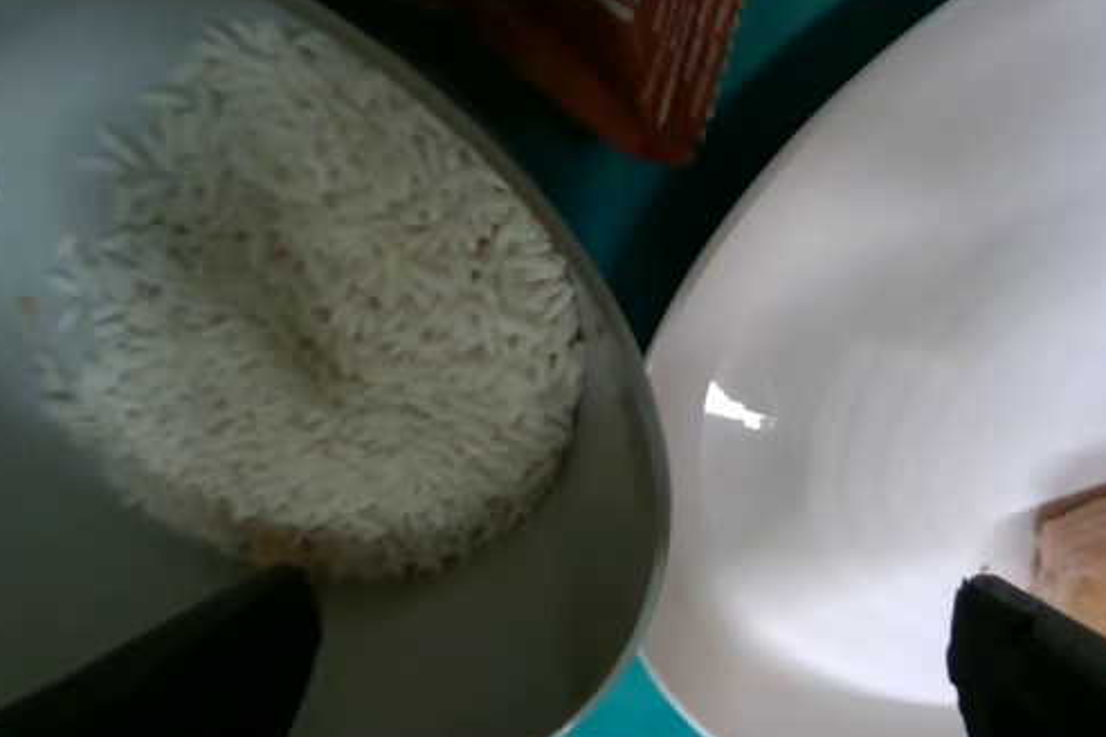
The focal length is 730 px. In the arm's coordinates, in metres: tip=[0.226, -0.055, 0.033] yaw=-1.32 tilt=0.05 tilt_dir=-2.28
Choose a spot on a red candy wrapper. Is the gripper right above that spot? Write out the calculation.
Red candy wrapper: at (605, 12)
Going straight down, the gripper lands at: (628, 601)
Offset right in the image ≈ -0.002 m
Offset up in the image ≈ 0.069 m
Image right, in the arm's axes = (cos(yaw), sin(yaw)) = (cos(-1.32), sin(-1.32)) = (0.248, -0.969)
Image up, in the arm's axes = (-sin(yaw), cos(yaw)) = (0.969, 0.248)
Move = offset right × image right + offset up × image up = -0.002 × (0.248, -0.969) + 0.069 × (0.969, 0.248) = (0.066, 0.019) m
Target = tip + move = (0.226, -0.055) + (0.066, 0.019) = (0.292, -0.036) m
Distance to move = √(0.066² + 0.019²) = 0.069 m
Lined up (within 0.02 m)? 0.069 ≥ 0.02, so no
